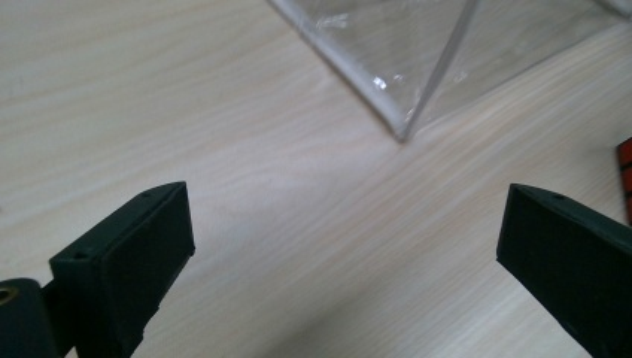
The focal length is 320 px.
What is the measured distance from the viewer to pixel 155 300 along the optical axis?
0.221 ft

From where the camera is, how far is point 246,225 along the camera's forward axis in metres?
0.157

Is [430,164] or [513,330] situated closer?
[513,330]

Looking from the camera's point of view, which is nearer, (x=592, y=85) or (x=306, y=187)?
(x=306, y=187)

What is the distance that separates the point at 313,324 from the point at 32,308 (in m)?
0.109

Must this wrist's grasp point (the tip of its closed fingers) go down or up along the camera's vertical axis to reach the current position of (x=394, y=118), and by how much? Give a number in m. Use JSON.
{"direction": "up", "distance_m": 0.042}

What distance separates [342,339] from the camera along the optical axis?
5.38 inches

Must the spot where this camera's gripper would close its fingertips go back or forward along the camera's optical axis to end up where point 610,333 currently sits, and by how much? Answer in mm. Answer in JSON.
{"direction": "back", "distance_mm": 56}

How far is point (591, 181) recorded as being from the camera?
0.185 metres

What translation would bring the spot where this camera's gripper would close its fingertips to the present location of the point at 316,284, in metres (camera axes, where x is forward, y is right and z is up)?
(0.034, -0.010, -0.041)

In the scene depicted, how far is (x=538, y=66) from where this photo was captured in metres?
0.228

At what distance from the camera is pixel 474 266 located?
15.5 cm

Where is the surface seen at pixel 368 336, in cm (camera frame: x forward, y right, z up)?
(13.8, 2.3, -6.8)

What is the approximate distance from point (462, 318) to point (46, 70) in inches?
10.50

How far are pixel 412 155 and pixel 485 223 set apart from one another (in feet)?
0.170

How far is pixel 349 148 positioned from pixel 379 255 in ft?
0.204

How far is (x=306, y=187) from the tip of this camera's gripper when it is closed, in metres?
0.059

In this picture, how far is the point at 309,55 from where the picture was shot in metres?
0.216

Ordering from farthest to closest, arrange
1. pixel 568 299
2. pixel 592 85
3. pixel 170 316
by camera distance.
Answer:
pixel 592 85 > pixel 170 316 > pixel 568 299

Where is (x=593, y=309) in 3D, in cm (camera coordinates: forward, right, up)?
(5.9, 5.1, -2.4)

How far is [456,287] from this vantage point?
5.90 inches

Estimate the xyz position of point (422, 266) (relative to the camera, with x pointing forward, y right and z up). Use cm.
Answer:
(15.4, 5.2, -4.2)

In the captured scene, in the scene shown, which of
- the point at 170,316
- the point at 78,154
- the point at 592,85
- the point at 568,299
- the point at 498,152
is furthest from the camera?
the point at 592,85

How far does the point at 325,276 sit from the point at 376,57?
0.151 meters

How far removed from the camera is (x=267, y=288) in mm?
144

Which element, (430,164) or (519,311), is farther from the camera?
(430,164)

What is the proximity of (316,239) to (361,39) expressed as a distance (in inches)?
5.90
